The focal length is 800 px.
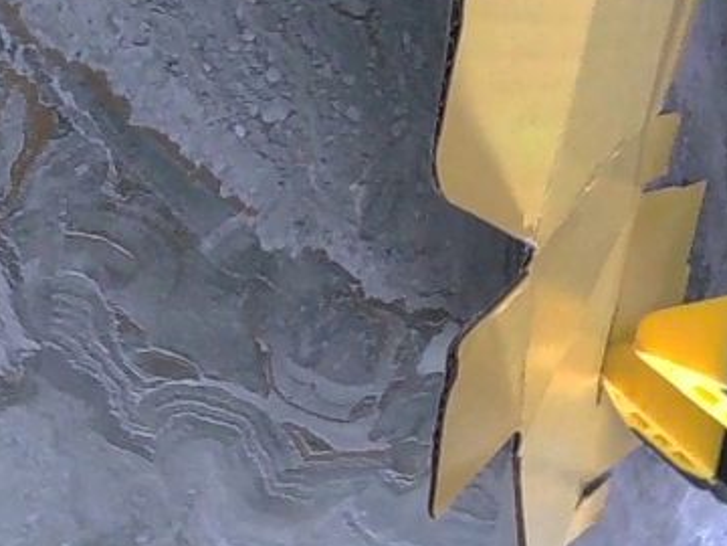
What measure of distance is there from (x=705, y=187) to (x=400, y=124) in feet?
0.68

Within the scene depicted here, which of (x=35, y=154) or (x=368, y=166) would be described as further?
(x=368, y=166)

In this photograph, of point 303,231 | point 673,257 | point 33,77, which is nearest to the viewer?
point 33,77

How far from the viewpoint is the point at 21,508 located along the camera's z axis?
0.15 m

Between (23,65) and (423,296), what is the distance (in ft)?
0.39

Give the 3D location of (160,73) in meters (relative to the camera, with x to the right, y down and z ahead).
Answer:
(-0.036, -0.035, 0.148)

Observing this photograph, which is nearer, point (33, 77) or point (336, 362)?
point (33, 77)

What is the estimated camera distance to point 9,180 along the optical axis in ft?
0.44

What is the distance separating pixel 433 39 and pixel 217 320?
8.6cm

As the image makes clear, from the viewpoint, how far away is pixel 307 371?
0.19m

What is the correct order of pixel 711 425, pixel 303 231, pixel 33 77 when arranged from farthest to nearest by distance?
pixel 711 425, pixel 303 231, pixel 33 77

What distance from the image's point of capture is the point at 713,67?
0.32 m

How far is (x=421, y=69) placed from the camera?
0.20 meters

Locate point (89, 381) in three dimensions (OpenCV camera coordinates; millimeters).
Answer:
(-51, 21, 152)

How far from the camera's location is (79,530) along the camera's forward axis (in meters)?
0.16

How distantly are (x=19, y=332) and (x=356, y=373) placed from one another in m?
0.09

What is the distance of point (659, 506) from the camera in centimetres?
42.3

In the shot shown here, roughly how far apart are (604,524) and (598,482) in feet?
0.13

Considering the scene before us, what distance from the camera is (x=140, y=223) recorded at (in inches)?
5.98

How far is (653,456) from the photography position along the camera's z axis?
39.1cm

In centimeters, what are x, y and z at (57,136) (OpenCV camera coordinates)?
(-5.0, -2.2, 13.7)

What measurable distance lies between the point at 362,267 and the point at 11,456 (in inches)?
3.54

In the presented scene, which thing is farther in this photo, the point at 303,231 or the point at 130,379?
the point at 303,231
